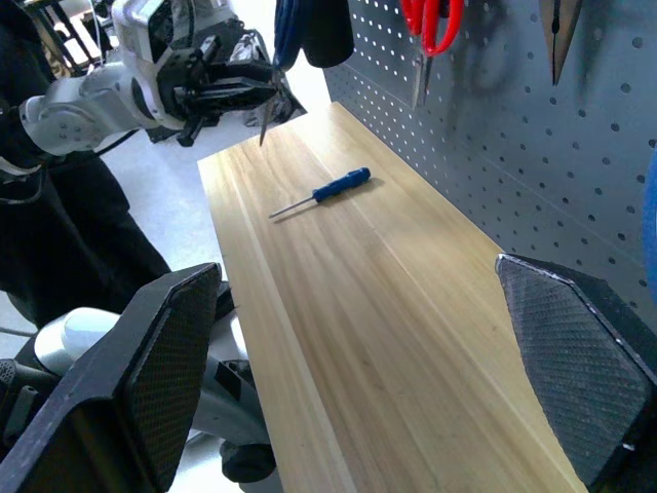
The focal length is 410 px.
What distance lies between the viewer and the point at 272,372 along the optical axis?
0.384 metres

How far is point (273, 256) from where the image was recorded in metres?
0.498

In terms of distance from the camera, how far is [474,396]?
0.318 meters

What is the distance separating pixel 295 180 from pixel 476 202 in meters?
0.277

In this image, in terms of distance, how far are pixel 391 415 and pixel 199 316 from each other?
0.917ft

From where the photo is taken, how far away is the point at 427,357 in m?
0.352

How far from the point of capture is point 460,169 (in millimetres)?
433

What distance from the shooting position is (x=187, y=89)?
35.0 cm

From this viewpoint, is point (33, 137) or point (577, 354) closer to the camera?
point (577, 354)

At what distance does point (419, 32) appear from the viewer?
32.3 centimetres

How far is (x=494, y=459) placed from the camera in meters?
0.284

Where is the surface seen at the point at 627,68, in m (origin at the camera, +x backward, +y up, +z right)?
(-0.214, 0.095, 0.162)

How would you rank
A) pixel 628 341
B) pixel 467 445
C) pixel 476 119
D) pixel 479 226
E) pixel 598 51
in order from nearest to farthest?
pixel 628 341 < pixel 598 51 < pixel 467 445 < pixel 476 119 < pixel 479 226

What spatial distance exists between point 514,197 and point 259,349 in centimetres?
28.1

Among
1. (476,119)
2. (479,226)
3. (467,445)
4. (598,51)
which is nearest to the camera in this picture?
(598,51)

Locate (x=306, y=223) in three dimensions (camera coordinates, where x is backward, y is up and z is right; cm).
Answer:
(-52.6, 3.0, -2.1)

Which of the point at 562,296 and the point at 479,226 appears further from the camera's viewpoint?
the point at 479,226

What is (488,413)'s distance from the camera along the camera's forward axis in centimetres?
30.7

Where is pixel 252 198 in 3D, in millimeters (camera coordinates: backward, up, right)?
(-602, 71, -105)

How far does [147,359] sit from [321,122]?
705 mm

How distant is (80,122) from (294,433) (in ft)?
1.102

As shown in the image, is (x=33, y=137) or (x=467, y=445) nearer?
(x=467, y=445)

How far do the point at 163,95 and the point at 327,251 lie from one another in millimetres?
238
